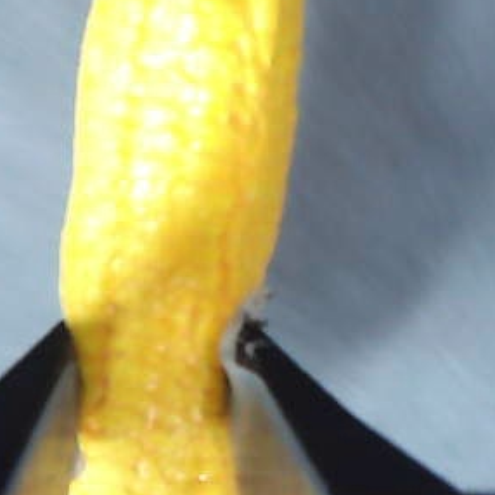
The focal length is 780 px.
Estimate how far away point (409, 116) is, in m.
0.199
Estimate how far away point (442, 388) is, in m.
0.209
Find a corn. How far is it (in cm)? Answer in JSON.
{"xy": [179, 125], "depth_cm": 10.6}
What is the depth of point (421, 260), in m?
0.205
